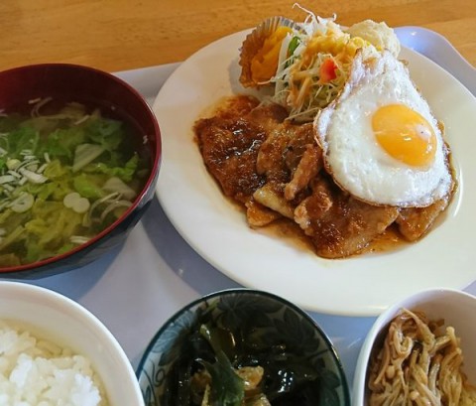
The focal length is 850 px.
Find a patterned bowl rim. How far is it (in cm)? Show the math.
Location: (249, 292)
Edges: (168, 320), (330, 339)
Span in the image = √((330 - 168)² + (339 - 320)²) = 163 px
Physical span ≈ 8.7 cm
Distance from the camera = focal length × physical span / span in the image = 850 × 8.7 / 163 = 45.4 cm
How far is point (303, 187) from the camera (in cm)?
56.7
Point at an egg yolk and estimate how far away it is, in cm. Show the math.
Location: (405, 135)
Edges: (377, 110), (432, 160)
Span in the image = √((432 - 377)² + (160 - 110)²) = 74 px
Physical span ≈ 5.1 cm
Distance from the camera = focal length × physical span / span in the image = 850 × 5.1 / 74 = 58.6 cm
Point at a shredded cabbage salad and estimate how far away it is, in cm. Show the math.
Location: (313, 67)
Edges: (289, 117), (334, 18)
Span in the image = √((334 - 289)² + (117 - 18)²) = 109 px
Physical span ≈ 8.0 cm
Distance from the camera = focal length × physical span / span in the image = 850 × 8.0 / 109 = 62.4 cm
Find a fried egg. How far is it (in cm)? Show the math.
Location: (384, 137)
Edges: (354, 60), (416, 206)
Span in the image = √((416 - 354)² + (206 - 60)²) = 159 px
Physical span ≈ 10.9 cm
Distance from the camera = focal length × physical span / span in the image = 850 × 10.9 / 159 = 58.3 cm
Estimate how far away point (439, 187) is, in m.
0.58
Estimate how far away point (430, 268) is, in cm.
53.2
